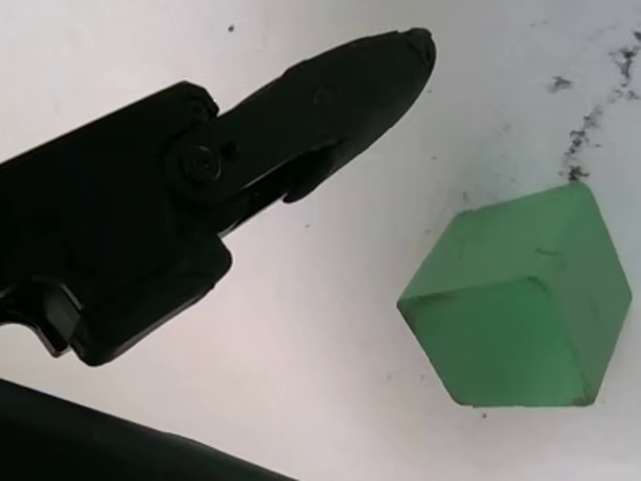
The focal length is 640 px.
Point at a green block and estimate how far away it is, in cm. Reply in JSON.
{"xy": [520, 298], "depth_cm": 17.2}
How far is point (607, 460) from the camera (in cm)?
26.7
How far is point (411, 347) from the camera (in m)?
0.288
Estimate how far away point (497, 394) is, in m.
0.202
